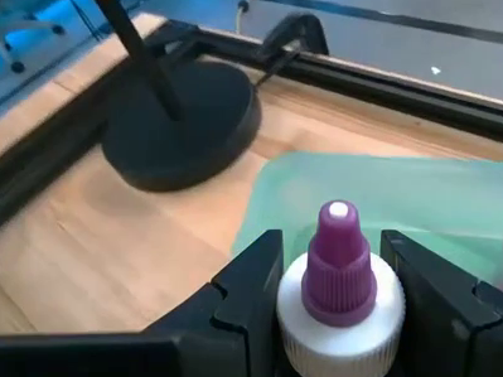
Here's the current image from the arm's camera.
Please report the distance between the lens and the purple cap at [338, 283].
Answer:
7.6 cm
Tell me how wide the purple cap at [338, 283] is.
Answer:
1.2 cm
